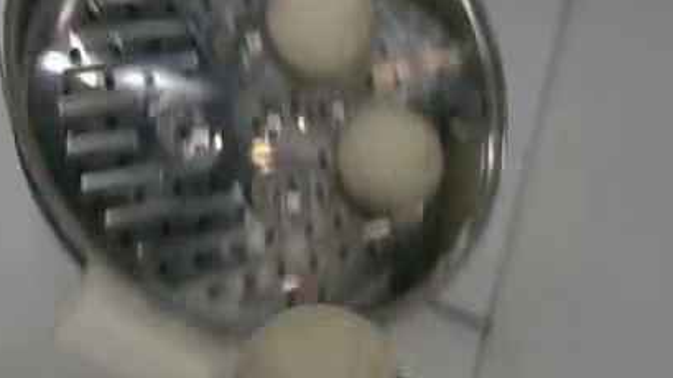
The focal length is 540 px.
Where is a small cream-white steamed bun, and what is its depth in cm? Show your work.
Pixel: (318, 4)
Edge pixels: (265, 20), (374, 20)
Apparent span = 374 - 265 = 109 px
Actual span: about 7.2 cm
Depth = focal length * actual span / apparent span = 540 * 7.2 / 109 = 35.7 cm
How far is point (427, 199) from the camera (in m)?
0.367
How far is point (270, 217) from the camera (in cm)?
36.3
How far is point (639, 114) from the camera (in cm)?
55.0
